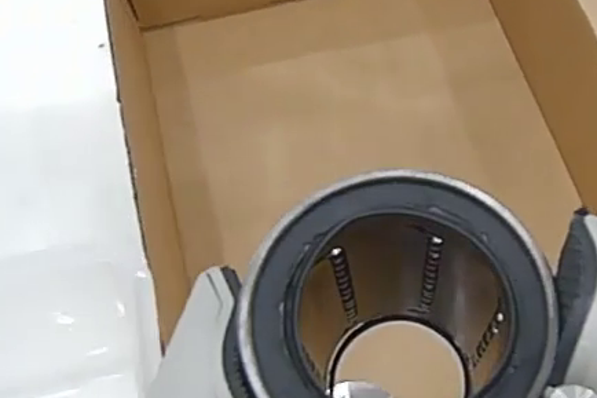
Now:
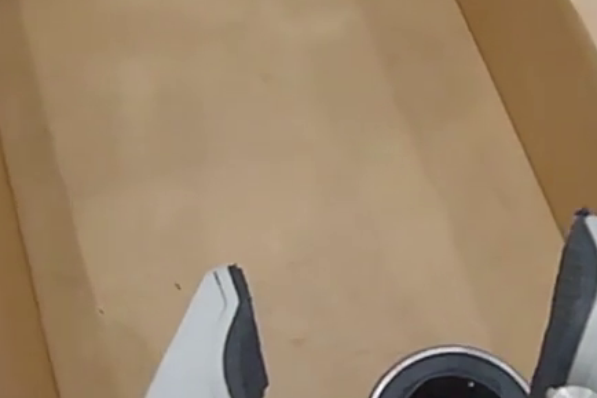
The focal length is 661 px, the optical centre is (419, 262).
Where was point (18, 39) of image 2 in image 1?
[184, 106]
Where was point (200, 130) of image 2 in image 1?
[323, 181]
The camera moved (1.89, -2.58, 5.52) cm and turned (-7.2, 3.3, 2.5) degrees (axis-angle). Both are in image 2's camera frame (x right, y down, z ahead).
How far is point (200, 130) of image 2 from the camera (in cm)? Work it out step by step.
In image 1: (323, 181)
Lens distortion: small
Without the rotation = (323, 181) rotated by (7.2, -3.3, -2.5) degrees = (276, 99)
Parallax in x = 276 - 200 = 76 px
Pixels from centre = 276 - 419 = -143 px
Depth = (focal length × move right - pixels from centre × move ahead) / parallax = (661 × 1.89 - (-143) × 5.52) / 76 = (1249.29 - (-789.36)) / 76 = 2038.65 / 76 = 26.8 cm
